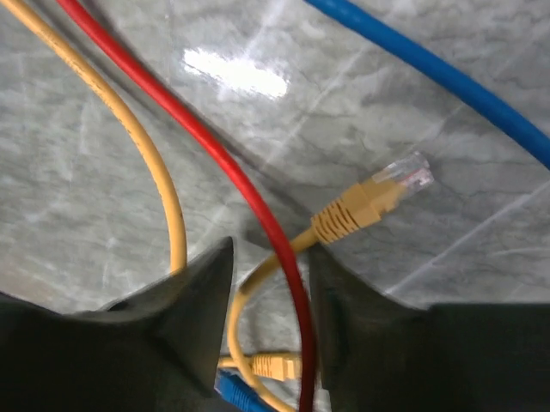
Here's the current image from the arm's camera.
Give me the range from the camera to the point at (356,133). In centimeters, please. Return JSON.
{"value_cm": 11.9}
Distance of the point at (372,99) from the lens in centimeters? Return JSON.
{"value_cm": 11.2}
which is nearer, the point at (385,68) or the point at (15,210)
Return JSON.
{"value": "point at (385,68)"}
Estimate how far the point at (15,210) lies from the point at (270,192) in the physical scene. In centimeters, please. Return JSON.
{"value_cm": 15.9}
depth check: the point at (288,127) vs the point at (30,90), which is farther
Return JSON.
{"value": "point at (30,90)"}
How far back from the lens is the point at (270,192) in centimeters? Return JSON.
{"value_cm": 14.2}
